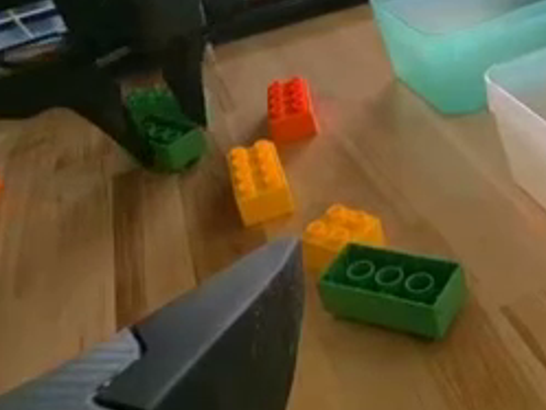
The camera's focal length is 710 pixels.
Let me know the depth of point (349, 185). (in centimeters) A rough figure will do. Tell me briefly. Roughly 46 centimetres from the viewpoint.
Estimate the distance that separates point (141, 229) and point (367, 277). (in centimeters) A rough figure will do. Tell me briefly. Somewhere around 19 centimetres.
Would point (367, 277) be farther from the viewpoint than point (259, 104)? Write 1 for yes and 0 for no. 0
By how much does the camera's distance to point (237, 90) exceed its distance to point (141, 229)? (in centimeters) A rough figure will do. Tell me briefly. By about 16 centimetres.
